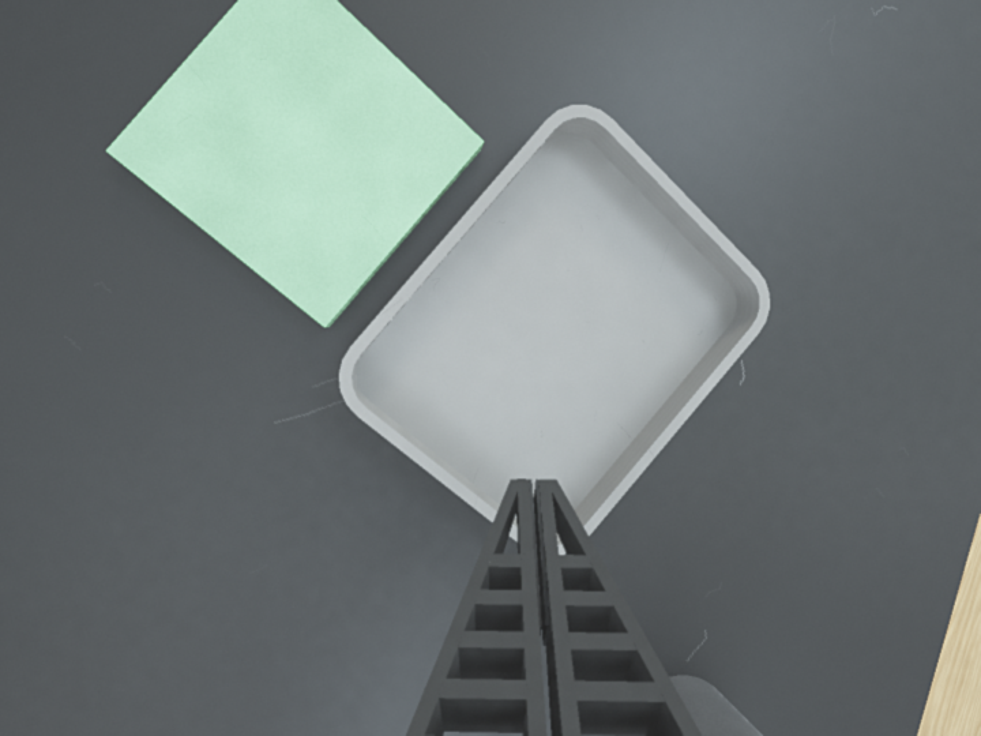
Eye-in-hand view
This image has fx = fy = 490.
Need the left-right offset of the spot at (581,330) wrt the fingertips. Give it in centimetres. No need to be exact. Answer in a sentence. The left/right gap between the gripper fingers and the spot at (581,330) measures 2 centimetres to the right.
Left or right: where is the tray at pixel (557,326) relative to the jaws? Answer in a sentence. Relative to my fingers, the tray at pixel (557,326) is on my right.
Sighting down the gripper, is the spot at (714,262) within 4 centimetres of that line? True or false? False.
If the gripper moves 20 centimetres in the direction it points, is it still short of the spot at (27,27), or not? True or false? False.
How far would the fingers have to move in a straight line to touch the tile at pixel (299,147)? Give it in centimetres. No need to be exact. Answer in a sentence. Distance from the claw tips to the tile at pixel (299,147) is estimated at 13 centimetres.
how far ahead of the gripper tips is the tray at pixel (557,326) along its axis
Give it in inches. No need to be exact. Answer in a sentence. The approach depth from the fingertips to the tray at pixel (557,326) is about 3 inches.
